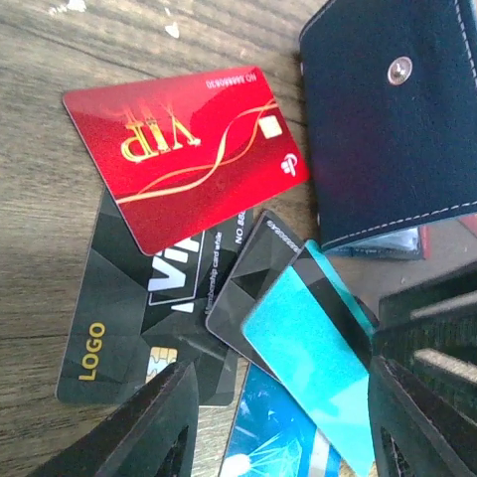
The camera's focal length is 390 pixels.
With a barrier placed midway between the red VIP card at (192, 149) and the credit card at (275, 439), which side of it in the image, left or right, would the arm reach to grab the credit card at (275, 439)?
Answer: right
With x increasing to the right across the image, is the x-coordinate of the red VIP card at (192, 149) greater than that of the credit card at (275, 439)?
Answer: no
